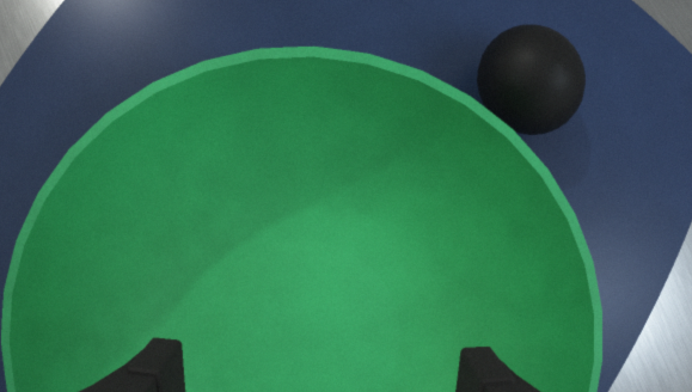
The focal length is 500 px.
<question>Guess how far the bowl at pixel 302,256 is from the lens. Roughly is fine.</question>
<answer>17 cm.</answer>
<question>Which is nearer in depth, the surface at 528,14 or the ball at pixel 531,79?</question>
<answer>The ball at pixel 531,79.</answer>
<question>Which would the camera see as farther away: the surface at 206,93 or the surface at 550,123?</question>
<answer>The surface at 550,123.</answer>
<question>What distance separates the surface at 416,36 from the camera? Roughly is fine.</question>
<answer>19 cm.</answer>
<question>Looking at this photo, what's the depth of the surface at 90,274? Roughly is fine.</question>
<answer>14 cm.</answer>
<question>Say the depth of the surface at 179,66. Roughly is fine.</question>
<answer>18 cm.</answer>
